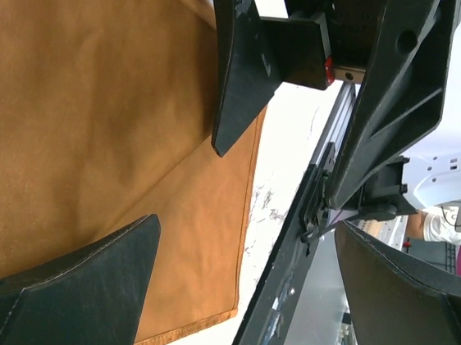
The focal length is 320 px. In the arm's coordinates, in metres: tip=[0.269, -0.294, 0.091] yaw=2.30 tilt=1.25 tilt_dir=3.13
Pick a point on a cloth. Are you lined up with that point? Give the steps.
Cloth: pixel (105, 70)
Spot straight below the gripper: (127, 214)
Error right in the image ≈ -0.013 m
Error up in the image ≈ 0.077 m
Image right, in the arm's axes = (cos(yaw), sin(yaw)) = (cos(2.30), sin(2.30)) = (-0.666, 0.746)
Image up, in the arm's axes = (-sin(yaw), cos(yaw)) = (-0.746, -0.666)
Move = error right × image right + error up × image up = -0.013 × (-0.666, 0.746) + 0.077 × (-0.746, -0.666) = (-0.049, -0.061) m
Target = tip + move = (0.269, -0.294) + (-0.049, -0.061) = (0.220, -0.355) m
Distance to move = √((-0.049)² + (-0.061)²) = 0.078 m
Lined up (within 0.02 m)? 0.078 ≥ 0.02, so no
